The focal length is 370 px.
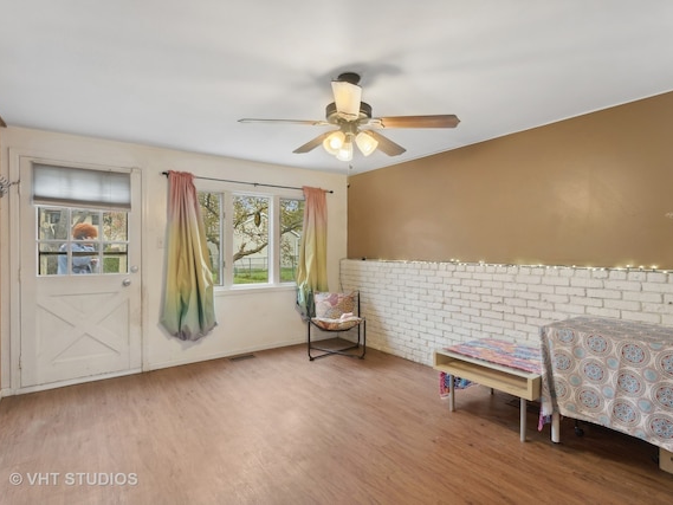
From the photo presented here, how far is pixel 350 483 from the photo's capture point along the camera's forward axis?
207cm

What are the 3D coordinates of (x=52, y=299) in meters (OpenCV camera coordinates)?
(-2.65, 0.44, 3.56)

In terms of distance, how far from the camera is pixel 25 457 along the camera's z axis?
2392 millimetres

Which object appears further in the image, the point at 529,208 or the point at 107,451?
the point at 529,208

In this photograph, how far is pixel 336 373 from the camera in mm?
3877

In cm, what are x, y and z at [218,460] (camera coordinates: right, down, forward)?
(-73, 129, 232)

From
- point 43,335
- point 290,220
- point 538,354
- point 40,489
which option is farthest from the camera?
point 290,220

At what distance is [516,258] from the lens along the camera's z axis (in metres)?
3.40

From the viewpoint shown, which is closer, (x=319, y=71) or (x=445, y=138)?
(x=319, y=71)

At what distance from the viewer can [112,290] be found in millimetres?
3834

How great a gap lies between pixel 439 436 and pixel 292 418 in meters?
1.10

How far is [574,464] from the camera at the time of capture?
2.20 meters

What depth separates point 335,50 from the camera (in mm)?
2017

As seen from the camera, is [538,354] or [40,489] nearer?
[40,489]

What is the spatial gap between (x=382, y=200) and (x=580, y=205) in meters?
2.37

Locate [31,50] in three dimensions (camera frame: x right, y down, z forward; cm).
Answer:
(-166, -110, 207)

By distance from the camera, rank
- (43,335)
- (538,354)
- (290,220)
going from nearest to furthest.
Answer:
(538,354) < (43,335) < (290,220)

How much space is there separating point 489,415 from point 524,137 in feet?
7.93

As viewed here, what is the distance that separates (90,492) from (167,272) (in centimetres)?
235

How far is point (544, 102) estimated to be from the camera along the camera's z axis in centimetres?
271

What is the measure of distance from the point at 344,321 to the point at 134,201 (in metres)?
2.59

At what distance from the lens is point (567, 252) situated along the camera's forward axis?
3037 millimetres

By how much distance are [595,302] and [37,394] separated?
15.7ft
